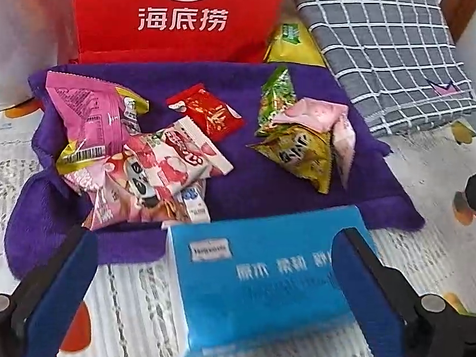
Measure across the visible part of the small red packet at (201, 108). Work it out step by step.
Physical size ≈ 7.1 cm
Opposite edges: (181, 92), (232, 132)
Size in the image = √((232 - 181)² + (132 - 92)²) = 65 px
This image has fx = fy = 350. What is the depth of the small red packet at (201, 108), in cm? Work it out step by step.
Distance from the camera = focal length × physical size / size in the image = 350 × 7.1 / 65 = 38.2 cm
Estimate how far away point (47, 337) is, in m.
0.071
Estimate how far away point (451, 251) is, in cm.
31.5
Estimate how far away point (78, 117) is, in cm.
30.2
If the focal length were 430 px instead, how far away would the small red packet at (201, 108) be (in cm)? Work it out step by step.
Distance from the camera = focal length × physical size / size in the image = 430 × 7.1 / 65 = 47.0 cm
